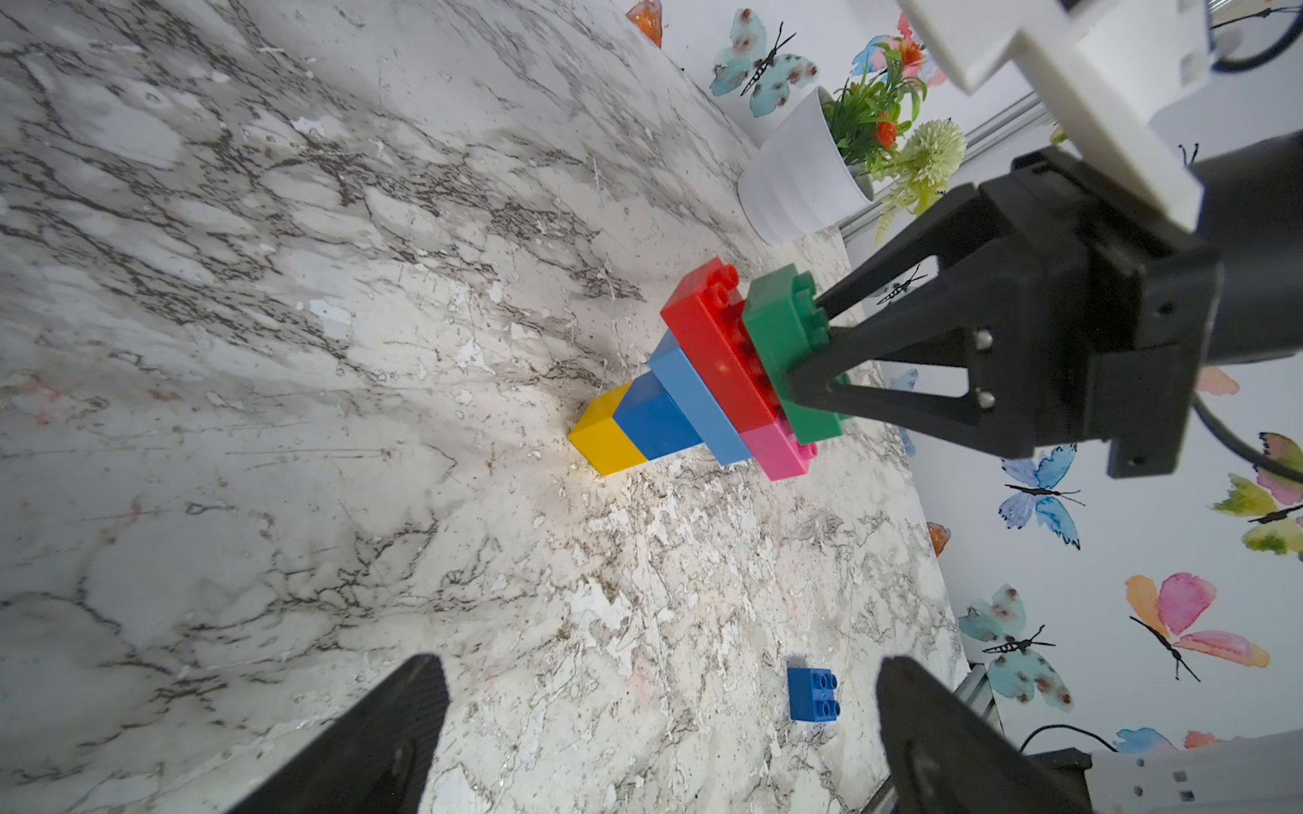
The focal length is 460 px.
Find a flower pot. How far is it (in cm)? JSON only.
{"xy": [798, 190], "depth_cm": 48.5}
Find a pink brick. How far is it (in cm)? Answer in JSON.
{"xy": [784, 459], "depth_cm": 19.7}
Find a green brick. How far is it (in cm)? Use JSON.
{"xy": [784, 320], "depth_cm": 15.8}
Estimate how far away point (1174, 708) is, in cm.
54.6
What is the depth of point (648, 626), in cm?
26.1
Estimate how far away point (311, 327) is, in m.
0.185
